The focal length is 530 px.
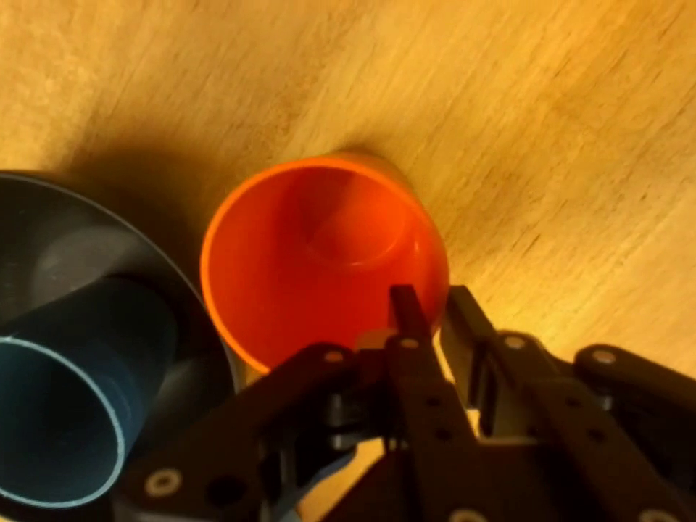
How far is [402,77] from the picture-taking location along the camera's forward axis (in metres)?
0.221

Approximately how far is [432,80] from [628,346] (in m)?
0.153

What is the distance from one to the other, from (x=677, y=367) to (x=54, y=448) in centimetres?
28.9

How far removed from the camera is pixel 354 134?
23.1 centimetres

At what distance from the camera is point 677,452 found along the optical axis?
0.348ft

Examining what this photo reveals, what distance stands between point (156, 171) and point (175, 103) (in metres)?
0.033

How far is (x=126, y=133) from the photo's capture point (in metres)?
0.241

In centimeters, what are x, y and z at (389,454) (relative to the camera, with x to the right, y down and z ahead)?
(0.7, 3.5, 9.5)

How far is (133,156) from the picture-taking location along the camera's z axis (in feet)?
0.803

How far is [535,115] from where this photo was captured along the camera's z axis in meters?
0.221

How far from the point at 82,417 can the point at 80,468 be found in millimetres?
35

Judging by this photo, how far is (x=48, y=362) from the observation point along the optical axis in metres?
0.254

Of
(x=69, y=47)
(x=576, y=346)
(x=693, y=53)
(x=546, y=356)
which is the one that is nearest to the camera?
(x=546, y=356)

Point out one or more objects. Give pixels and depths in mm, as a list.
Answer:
- orange cup (315, 254): 248 mm
- table (591, 109): 218 mm

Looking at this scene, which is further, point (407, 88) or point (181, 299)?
point (181, 299)

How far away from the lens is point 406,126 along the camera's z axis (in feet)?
0.746

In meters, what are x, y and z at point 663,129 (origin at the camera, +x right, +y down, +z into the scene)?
(0.127, -0.053, 0.218)

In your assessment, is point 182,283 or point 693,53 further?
point 182,283
